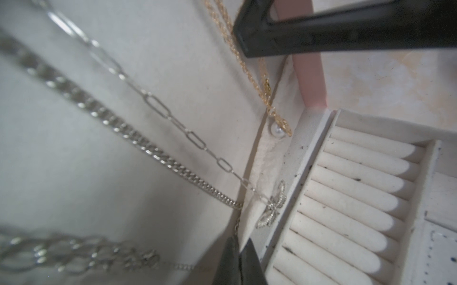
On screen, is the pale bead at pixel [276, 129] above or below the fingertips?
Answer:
above
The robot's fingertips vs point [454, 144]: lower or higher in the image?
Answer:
lower
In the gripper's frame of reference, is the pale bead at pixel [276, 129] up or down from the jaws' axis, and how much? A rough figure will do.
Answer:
0.05 m up
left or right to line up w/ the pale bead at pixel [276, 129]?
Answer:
right
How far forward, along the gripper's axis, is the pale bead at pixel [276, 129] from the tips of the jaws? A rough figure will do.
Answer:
0.05 m
